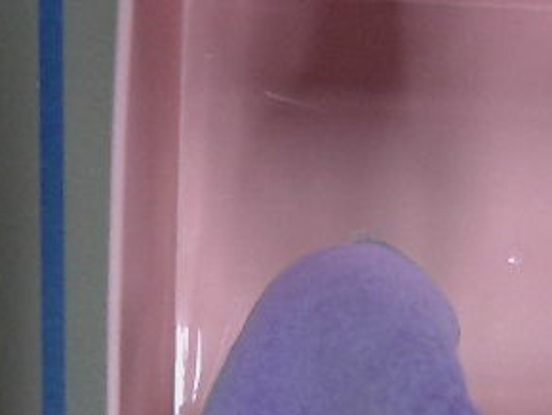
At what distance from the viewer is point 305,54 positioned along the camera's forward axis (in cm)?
37.2

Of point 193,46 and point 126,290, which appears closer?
point 126,290

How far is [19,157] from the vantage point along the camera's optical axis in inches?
14.98

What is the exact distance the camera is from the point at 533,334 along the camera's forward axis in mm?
391

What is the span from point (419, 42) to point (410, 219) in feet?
0.252

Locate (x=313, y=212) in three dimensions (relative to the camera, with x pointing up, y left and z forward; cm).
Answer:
(-0.2, -1.6, 38.3)

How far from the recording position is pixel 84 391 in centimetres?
39.6

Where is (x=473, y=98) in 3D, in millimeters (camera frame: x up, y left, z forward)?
(47, -85, 376)

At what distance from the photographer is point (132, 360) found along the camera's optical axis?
0.313 metres

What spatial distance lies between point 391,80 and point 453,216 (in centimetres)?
6.6

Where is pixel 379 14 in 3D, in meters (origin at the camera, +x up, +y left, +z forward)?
(0.082, -0.044, 0.369)

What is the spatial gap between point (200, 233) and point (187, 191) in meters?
0.019

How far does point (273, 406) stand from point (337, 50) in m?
0.191

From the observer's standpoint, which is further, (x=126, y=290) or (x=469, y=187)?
(x=469, y=187)

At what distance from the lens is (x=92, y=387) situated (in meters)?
0.395

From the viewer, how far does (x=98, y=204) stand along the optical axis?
1.259ft

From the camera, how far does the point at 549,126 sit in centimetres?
37.8

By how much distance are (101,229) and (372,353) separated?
0.204 metres

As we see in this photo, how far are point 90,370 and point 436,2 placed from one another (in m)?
0.219

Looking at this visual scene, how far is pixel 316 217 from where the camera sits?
38.3 centimetres
